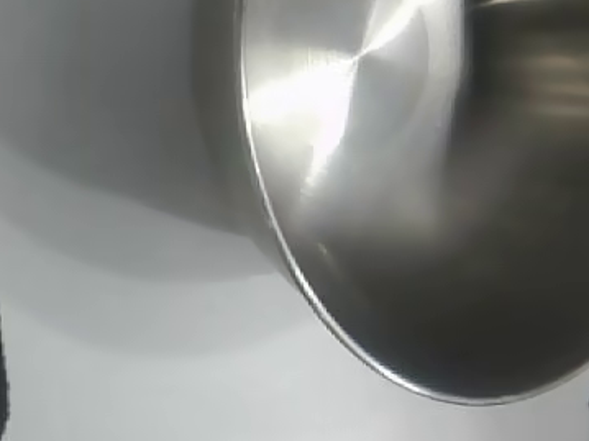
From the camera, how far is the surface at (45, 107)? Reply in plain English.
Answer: I'd estimate 27.0 centimeters.
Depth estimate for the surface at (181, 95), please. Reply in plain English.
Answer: 29.2 centimeters.
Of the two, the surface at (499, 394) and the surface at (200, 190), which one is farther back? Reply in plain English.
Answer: It's the surface at (200, 190).
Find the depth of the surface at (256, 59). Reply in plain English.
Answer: It's roughly 28.8 centimeters from the lens.
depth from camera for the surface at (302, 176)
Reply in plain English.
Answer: I'd say 30.5 centimeters.
